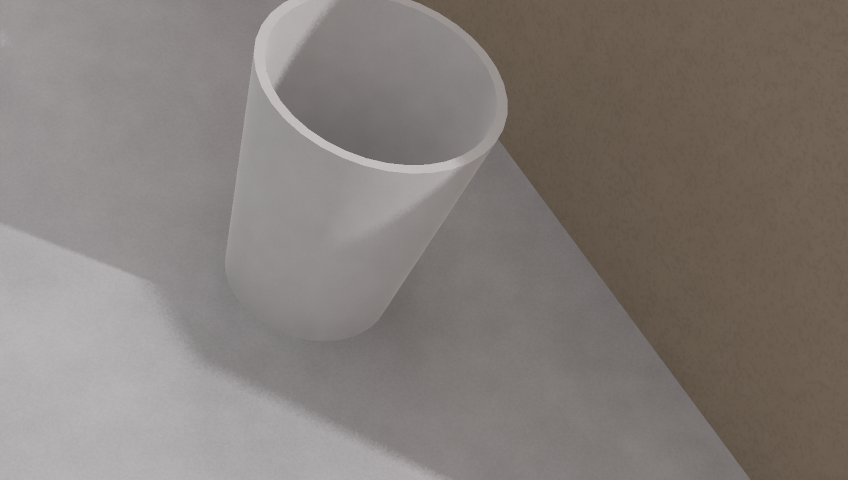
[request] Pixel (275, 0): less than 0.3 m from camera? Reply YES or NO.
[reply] NO
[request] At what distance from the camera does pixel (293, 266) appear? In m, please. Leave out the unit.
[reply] 0.640
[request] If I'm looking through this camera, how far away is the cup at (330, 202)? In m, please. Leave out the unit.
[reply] 0.615
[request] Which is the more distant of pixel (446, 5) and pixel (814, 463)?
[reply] pixel (446, 5)
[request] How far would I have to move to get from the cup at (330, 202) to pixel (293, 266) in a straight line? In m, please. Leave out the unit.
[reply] 0.033
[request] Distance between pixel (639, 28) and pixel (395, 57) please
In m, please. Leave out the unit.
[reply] 0.074
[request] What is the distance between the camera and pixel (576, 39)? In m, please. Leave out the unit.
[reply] 0.702
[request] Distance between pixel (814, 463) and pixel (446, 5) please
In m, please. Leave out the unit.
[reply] 0.202
